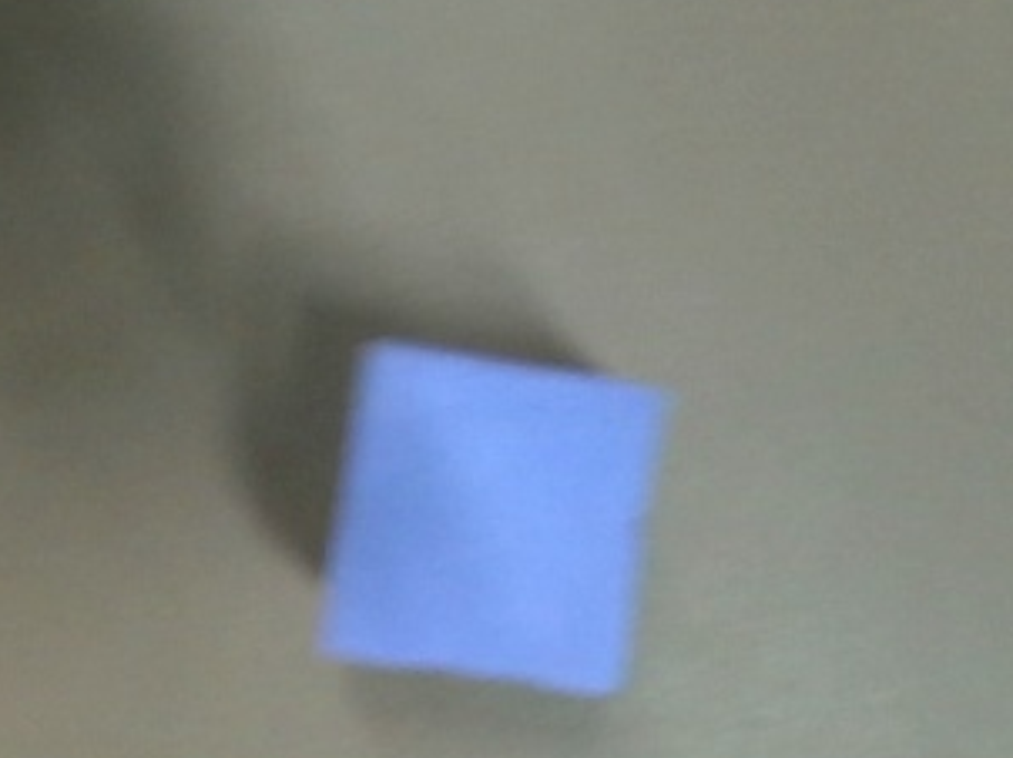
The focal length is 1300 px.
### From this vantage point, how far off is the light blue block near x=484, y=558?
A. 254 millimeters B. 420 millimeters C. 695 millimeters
A. 254 millimeters

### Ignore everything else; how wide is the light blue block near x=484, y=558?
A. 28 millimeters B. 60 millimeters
B. 60 millimeters

